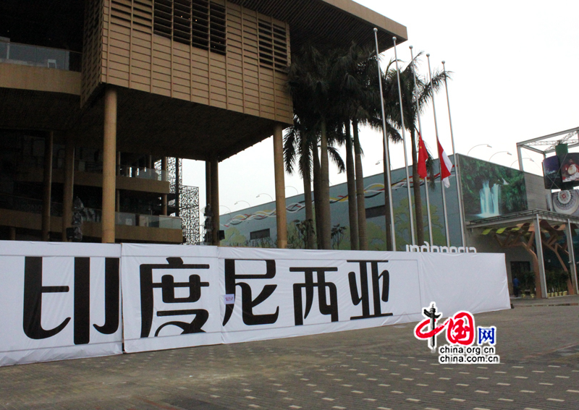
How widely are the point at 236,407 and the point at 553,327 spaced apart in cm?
1110

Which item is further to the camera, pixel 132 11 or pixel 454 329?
pixel 132 11

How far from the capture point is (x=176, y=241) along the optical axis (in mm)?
28375

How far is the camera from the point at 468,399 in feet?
19.2

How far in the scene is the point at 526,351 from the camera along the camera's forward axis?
952cm

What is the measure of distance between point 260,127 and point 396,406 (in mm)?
19714

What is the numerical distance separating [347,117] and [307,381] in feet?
65.8

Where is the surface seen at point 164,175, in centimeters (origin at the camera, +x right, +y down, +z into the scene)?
(-848, -201, 3334)

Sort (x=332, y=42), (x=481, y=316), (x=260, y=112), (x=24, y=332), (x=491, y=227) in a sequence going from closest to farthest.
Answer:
(x=24, y=332) → (x=481, y=316) → (x=260, y=112) → (x=332, y=42) → (x=491, y=227)

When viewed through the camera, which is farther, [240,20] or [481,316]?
[240,20]

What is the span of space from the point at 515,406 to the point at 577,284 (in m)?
35.5

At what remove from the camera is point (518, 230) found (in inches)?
1288

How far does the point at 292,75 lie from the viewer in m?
23.1

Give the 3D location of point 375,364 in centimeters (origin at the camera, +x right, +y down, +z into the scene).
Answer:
(152, 284, 872)

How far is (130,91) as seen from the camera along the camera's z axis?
63.5 feet

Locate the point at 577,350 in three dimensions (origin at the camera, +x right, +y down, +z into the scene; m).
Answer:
(5.49, 2.77, 9.37)

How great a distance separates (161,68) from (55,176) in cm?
1192

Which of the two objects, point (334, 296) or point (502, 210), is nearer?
point (334, 296)

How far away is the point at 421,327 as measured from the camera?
11391 millimetres

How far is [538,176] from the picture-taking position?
4222cm

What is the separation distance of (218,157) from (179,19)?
957cm

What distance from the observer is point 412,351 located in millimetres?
10188

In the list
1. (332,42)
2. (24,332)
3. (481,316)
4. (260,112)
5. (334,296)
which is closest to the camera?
(24,332)
